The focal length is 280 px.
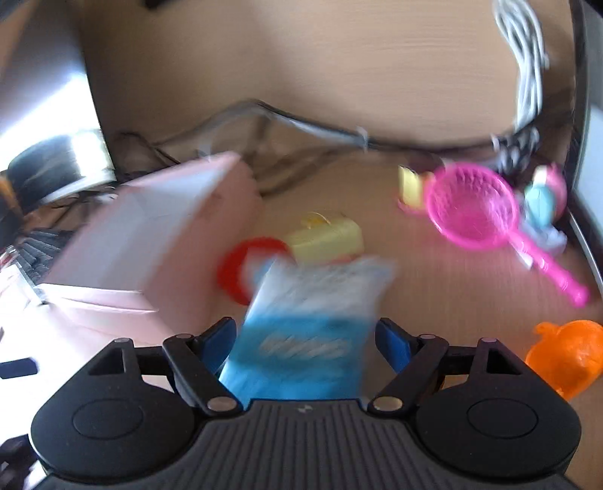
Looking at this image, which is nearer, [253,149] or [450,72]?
[450,72]

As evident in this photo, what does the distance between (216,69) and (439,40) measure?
0.909ft

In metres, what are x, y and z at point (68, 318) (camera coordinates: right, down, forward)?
(-0.275, 0.075, 0.231)

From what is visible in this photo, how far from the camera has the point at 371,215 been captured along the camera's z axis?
0.24 metres

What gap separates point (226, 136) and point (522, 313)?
1.316 ft

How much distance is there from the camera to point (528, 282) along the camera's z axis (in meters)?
0.15

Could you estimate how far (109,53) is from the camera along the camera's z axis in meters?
0.30

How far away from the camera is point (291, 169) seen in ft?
1.14

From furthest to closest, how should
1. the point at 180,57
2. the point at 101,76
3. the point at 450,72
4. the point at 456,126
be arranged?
the point at 101,76 > the point at 180,57 > the point at 456,126 > the point at 450,72

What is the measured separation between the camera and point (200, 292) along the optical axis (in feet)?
0.67

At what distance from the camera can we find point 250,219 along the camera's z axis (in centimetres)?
28.4

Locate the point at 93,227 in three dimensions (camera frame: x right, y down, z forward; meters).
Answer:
(-0.269, -0.033, 0.281)

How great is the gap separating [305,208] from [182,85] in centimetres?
27.6

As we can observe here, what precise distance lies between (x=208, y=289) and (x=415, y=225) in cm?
17.7

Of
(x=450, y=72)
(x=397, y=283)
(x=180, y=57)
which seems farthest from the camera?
(x=180, y=57)

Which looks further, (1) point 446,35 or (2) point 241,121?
(2) point 241,121

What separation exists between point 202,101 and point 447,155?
0.33 meters

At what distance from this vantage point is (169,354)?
74 millimetres

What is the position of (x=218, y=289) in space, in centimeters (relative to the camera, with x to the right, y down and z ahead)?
(-7.1, 2.9, 22.1)

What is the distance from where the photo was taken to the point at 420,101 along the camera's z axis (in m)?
0.25

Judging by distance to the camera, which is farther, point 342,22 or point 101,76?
point 101,76

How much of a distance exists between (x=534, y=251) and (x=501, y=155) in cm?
13.5

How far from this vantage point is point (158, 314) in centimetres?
16.2
